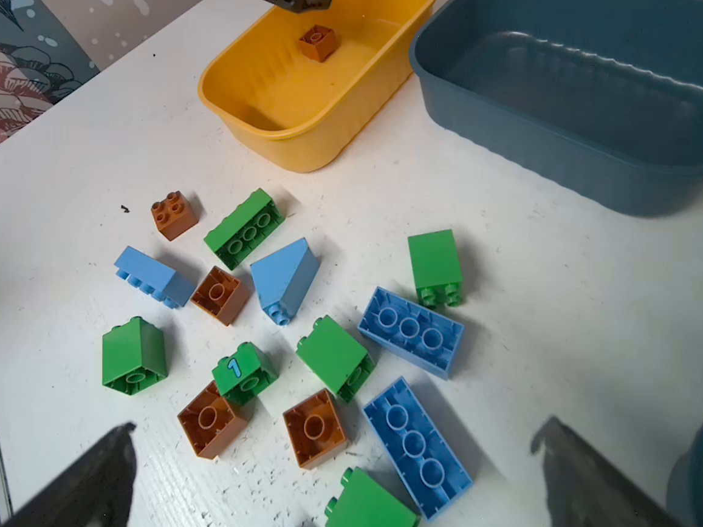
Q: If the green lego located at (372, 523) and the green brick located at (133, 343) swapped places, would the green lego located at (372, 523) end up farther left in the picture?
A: yes
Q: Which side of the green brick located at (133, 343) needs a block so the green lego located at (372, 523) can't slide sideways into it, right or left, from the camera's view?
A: right
